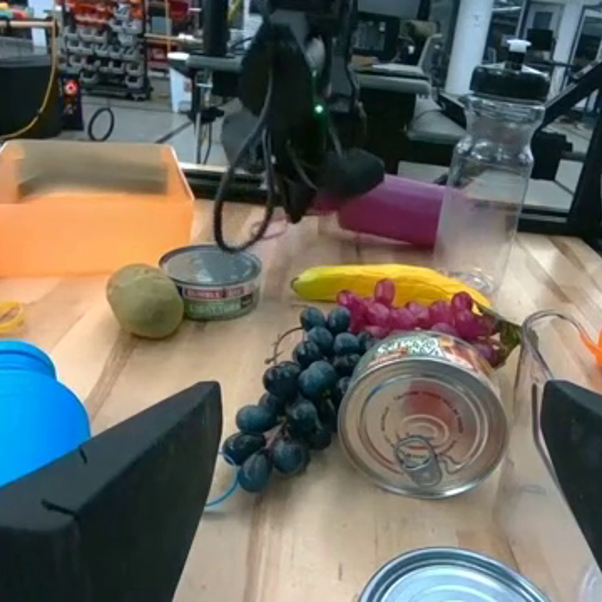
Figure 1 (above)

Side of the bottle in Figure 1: right.
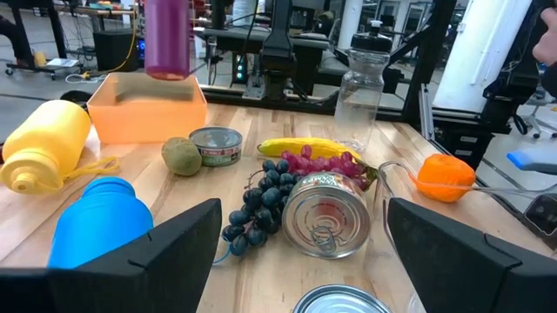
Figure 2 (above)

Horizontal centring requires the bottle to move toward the right.
